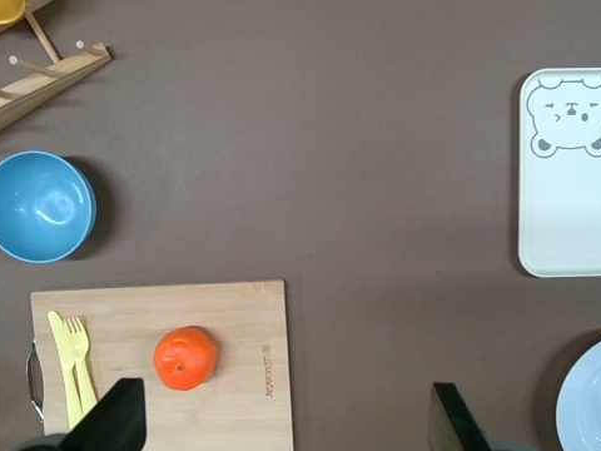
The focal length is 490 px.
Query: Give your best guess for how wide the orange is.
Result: 77 mm
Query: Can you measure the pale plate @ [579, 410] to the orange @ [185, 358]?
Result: 511 mm
